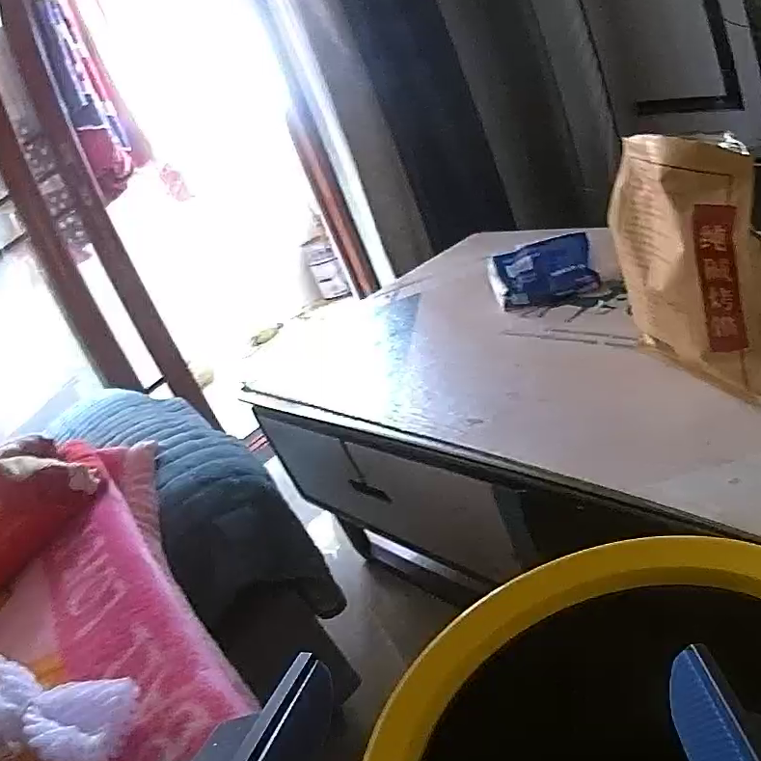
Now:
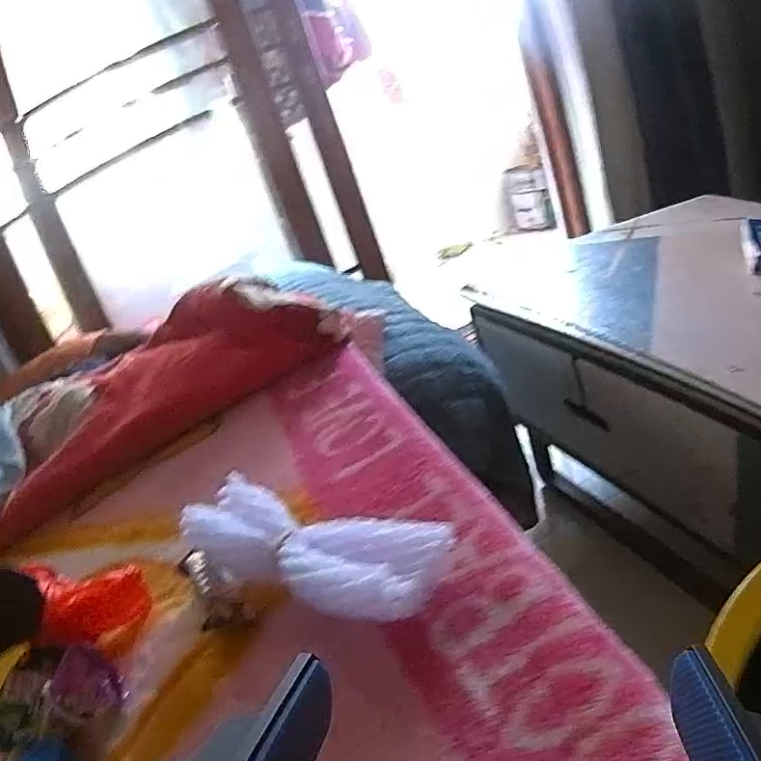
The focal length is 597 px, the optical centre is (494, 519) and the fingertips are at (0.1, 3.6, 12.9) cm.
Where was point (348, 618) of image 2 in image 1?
out of view
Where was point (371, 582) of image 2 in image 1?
[68, 739]
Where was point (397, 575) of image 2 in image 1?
[85, 732]
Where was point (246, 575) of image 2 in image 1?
[16, 740]
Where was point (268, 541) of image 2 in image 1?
[17, 711]
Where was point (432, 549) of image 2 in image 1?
[113, 704]
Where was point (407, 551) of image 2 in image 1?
[97, 707]
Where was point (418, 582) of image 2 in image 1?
[107, 733]
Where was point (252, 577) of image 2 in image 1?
[19, 741]
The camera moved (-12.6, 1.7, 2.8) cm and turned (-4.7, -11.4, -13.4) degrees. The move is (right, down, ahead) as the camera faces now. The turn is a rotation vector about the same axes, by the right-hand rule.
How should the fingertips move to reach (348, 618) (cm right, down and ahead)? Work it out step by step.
Match in image 1: out of view, so can't triangulate
Depth by eye ~ 26.9 cm
Right of the camera ~ -6.8 cm
Down from the camera ~ 4.6 cm
From the fingertips = (right, down, depth) - fingertips = (-6.8, 4.6, 26.9) - (0.1, 3.6, 12.9) = (-6.9, 1.0, 14.0) cm
Between the fingers? no
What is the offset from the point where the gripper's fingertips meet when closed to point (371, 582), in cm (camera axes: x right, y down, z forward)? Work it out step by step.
Match in image 1: (68, 739)
Lens distortion: too large to triangulate
Depth by eye ~ 23.3 cm
Right of the camera = (x - centre x) * depth / focal length = (371 - 494) * 23.3 / 597 = -4.8 cm
Down from the camera = (y - centre y) * depth / focal length = (582 - 519) * 23.3 / 597 = 2.5 cm
From the fingertips = (right, down, depth) - fingertips = (-4.8, 2.5, 23.3) - (0.1, 3.6, 12.9) = (-4.9, -1.1, 10.4) cm
Between the fingers? no
